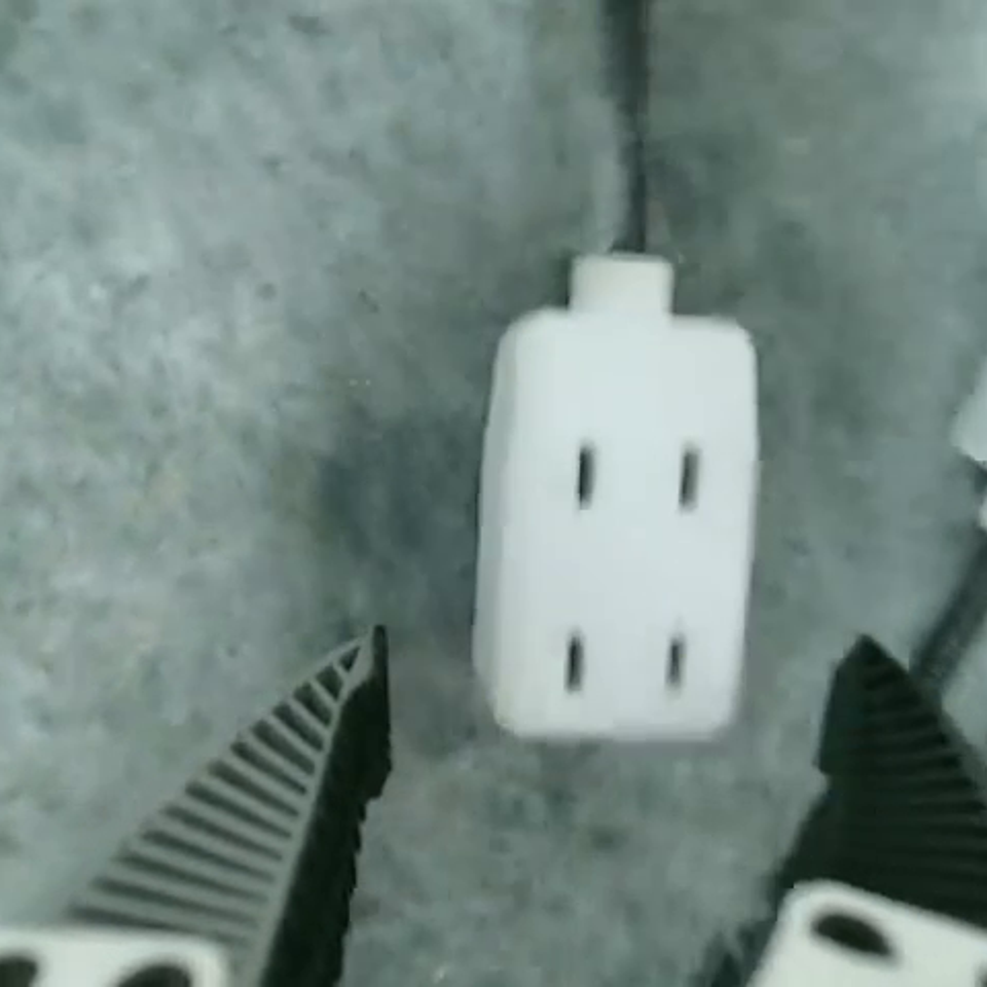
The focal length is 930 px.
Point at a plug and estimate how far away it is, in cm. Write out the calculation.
Pixel: (619, 461)
Endpoints: (605, 738), (631, 255)
Span in the image = sqrt((631 - 605)^2 + (738 - 255)^2) = 484 px
Actual span ≈ 5.8 cm
Depth = focal length * actual span / span in the image = 930 * 5.8 / 484 = 11.1 cm
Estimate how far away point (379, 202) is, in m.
0.116
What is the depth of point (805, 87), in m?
0.120
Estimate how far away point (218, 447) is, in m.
0.119
